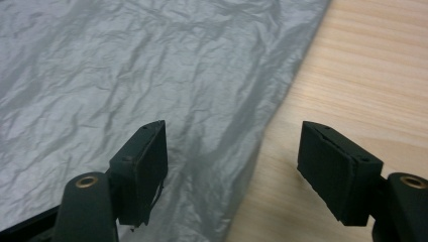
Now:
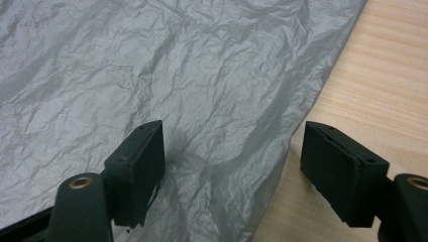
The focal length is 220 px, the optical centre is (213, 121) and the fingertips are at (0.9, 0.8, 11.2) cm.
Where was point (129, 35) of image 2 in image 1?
[106, 38]
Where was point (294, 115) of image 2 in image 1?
[267, 108]
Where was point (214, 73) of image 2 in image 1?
[191, 69]
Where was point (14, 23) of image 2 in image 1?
out of view
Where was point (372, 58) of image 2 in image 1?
[340, 52]
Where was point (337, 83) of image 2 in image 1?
[306, 77]
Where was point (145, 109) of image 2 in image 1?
[124, 107]
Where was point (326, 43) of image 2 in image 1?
[296, 37]
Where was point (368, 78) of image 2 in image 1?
[336, 70]
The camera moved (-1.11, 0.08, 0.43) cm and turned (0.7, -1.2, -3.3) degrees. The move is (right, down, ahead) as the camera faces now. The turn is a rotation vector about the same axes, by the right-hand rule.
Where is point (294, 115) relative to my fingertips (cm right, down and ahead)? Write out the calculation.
Match in image 1: (267, 108)
Lens distortion: small
Corrected for the turn = (267, 108) rotated by (-0.7, 1.2, 3.3) degrees = (272, 114)
Parallax in x = 272 − 294 = -22 px
Pixels from centre = 272 − 213 = 59 px
Depth = (focal length × move right − pixels from centre × move ahead) ÷ parallax = (220 × (-1.11) − 59 × 0.43) ÷ (-22) = (-244.2 − 25.37) ÷ (-22) = -269.57 ÷ (-22) = 12.3 cm
Right of the camera = (x − centre x) × depth ÷ focal length = (294 − 213) × 12.3 ÷ 220 = 4.5 cm
Down from the camera = (y − centre y) × depth ÷ focal length = (115 − 121) × 12.3 ÷ 220 = -0.3 cm
From the fingertips = (right, down, depth) − fingertips = (4.5, -0.3, 12.3) − (0.9, 0.8, 11.2) = (3.6, -1.1, 1.1) cm
Between the fingers? maybe
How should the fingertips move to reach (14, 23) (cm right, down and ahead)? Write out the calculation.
Match in image 1: out of view, so can't triangulate
Depth by eye ≈ 14.7 cm
Right of the camera = (x − centre x) × depth ÷ focal length = (14 − 213) × 14.7 ÷ 220 = -13.3 cm
Down from the camera = (y − centre y) × depth ÷ focal length = (23 − 121) × 14.7 ÷ 220 = -6.5 cm
From the fingertips = (right, down, depth) − fingertips = (-13.3, -6.5, 14.7) − (0.9, 0.8, 11.2) = (-14.2, -7.3, 3.5) cm
Between the fingers? no
